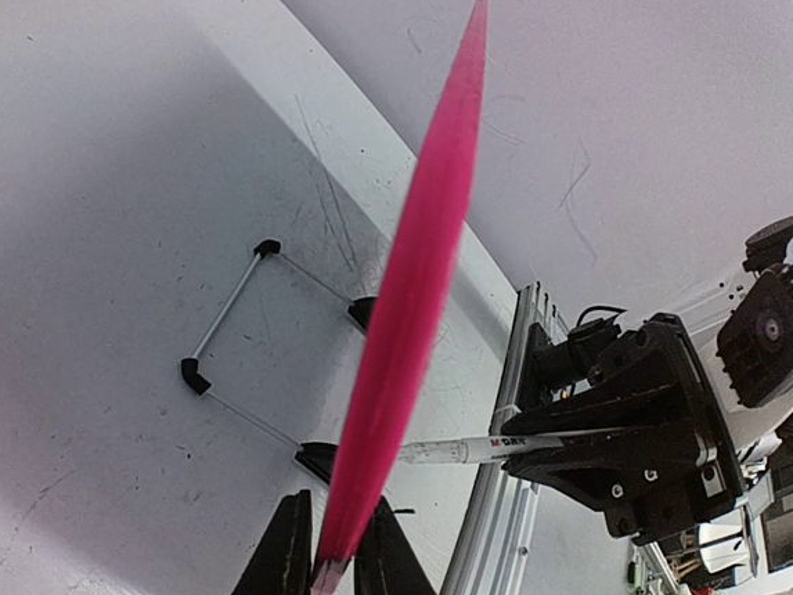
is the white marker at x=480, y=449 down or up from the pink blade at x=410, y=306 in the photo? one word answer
down
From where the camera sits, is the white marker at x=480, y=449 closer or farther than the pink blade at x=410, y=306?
farther
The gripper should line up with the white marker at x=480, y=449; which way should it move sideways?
right
